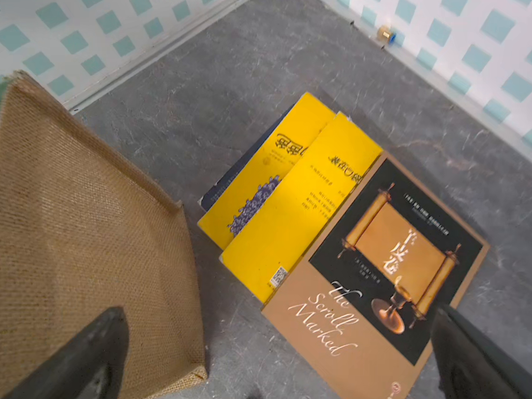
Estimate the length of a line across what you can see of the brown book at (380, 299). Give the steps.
True size: about 20.8 cm
Edge pixels: (321, 376), (450, 210)
Size in the image = sqrt((450 - 321)^2 + (376 - 210)^2) = 210 px
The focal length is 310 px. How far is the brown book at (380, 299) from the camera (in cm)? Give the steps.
Distance = focal length * true size / size in the image = 310 * 20.8 / 210 = 30.7 cm
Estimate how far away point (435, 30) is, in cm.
44.4
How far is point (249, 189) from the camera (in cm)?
36.8
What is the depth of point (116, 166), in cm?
24.8
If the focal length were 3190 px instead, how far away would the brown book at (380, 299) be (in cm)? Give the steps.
Distance = focal length * true size / size in the image = 3190 * 20.8 / 210 = 316.0 cm
